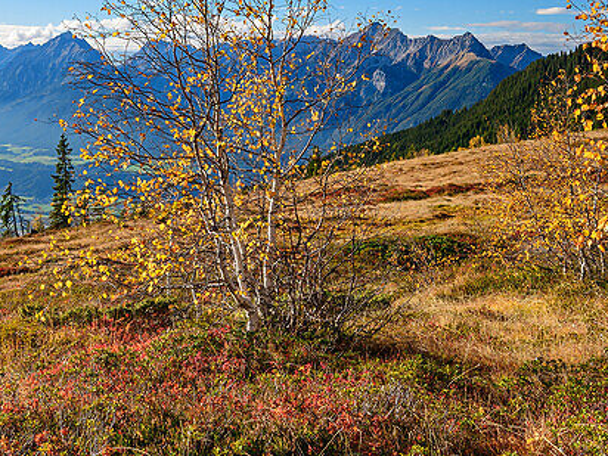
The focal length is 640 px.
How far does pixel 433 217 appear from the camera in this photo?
41.8 meters

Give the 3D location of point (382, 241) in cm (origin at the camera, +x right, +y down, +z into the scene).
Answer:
(348, 38, 3135)

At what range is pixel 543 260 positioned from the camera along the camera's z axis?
24833 millimetres

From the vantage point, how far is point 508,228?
25419 millimetres

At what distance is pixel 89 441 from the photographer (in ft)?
22.4

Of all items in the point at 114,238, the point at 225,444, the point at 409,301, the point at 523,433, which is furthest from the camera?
the point at 409,301

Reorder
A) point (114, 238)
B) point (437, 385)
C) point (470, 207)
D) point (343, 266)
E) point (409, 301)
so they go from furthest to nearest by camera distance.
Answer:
point (470, 207) → point (343, 266) → point (409, 301) → point (114, 238) → point (437, 385)

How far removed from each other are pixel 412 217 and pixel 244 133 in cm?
3094

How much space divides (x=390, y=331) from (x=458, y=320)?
2.49m

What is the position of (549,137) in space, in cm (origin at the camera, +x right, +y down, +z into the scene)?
(878, -350, 2438)

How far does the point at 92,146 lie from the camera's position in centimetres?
1144

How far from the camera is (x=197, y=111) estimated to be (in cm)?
1233

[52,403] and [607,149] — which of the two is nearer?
[52,403]

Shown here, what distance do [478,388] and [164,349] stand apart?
17.7 feet

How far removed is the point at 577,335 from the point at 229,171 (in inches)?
322

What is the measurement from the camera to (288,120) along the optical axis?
12419 mm

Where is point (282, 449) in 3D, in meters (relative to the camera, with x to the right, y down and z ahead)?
(-0.29, 2.22, 7.04)

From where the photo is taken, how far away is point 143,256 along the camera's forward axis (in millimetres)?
11663

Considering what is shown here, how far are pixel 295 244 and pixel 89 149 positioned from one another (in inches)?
174

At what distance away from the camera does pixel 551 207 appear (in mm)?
22838

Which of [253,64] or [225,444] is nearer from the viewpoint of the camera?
[225,444]

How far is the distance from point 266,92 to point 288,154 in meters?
1.30

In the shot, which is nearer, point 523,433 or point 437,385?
point 523,433
